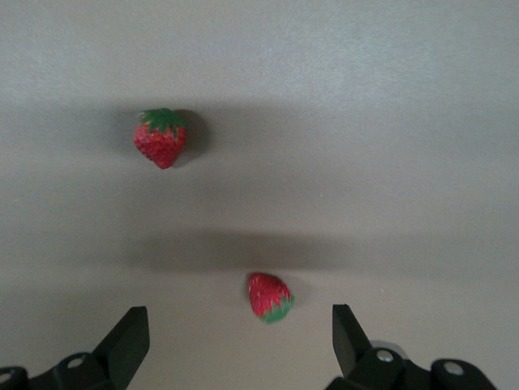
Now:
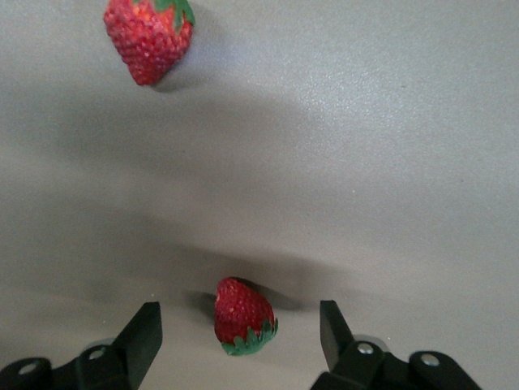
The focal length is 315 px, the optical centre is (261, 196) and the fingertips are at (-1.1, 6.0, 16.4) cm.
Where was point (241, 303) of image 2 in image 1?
[265, 289]
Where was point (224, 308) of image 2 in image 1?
[254, 293]
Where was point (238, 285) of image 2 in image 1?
[262, 278]
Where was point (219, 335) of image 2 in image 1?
[254, 310]
